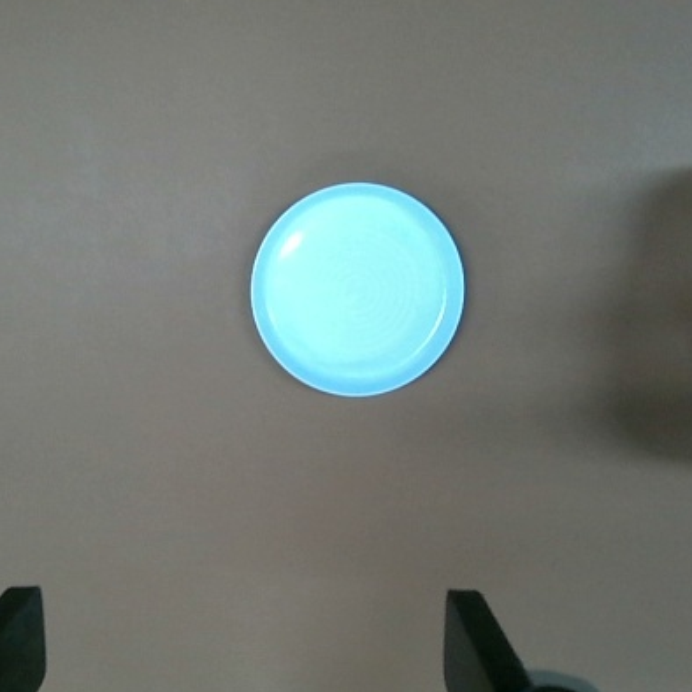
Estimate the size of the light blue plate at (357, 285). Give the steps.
Actual size ≈ 18.5 cm
Opposite edges: (282, 365), (433, 215)
Size in pixels = sqrt((433 - 282)^2 + (365 - 215)^2) = 213 px
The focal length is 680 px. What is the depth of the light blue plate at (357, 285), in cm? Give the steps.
Distance = focal length * actual size / size in pixels = 680 * 18.5 / 213 = 59.1 cm
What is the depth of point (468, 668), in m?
0.132
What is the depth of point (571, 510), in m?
0.626
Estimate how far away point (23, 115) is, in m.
0.618
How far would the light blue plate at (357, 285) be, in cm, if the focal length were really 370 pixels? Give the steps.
Distance = focal length * actual size / size in pixels = 370 * 18.5 / 213 = 32.1 cm
